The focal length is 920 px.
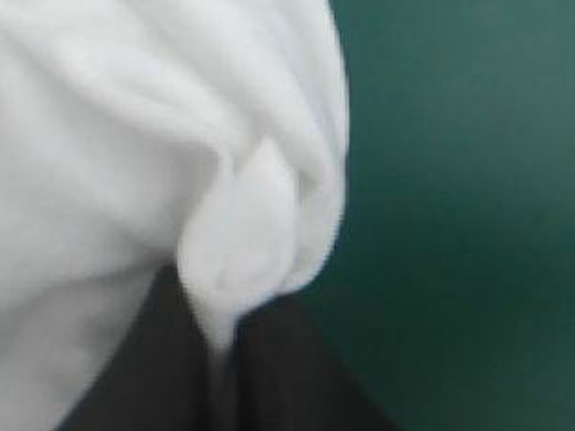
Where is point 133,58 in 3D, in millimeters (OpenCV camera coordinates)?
(-19, -19, 112)

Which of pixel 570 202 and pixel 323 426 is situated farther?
pixel 570 202

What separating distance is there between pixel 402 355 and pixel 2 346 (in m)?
0.055

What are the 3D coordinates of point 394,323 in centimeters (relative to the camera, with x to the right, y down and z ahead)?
(1.5, 1.5, 13.3)

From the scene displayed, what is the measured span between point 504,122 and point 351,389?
50 millimetres

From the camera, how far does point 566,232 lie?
13.0cm

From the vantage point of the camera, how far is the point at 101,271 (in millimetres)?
121

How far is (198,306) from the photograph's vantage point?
4.19 inches

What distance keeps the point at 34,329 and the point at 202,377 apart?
38 mm

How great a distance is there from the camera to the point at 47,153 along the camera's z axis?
4.54 inches

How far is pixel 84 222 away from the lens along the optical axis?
0.385 feet

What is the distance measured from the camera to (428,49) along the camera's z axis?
0.122 m

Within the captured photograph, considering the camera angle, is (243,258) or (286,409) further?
(243,258)

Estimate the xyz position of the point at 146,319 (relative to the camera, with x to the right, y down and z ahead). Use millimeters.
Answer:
(-16, 11, 103)

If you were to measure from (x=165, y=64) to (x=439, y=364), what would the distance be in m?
0.057

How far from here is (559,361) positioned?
0.440 ft

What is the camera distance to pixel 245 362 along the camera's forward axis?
9.8 centimetres

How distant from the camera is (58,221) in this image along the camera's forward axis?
0.386 feet

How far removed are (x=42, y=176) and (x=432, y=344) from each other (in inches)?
2.30

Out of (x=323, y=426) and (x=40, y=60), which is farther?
(x=40, y=60)

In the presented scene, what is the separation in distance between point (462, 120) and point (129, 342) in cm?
5.4
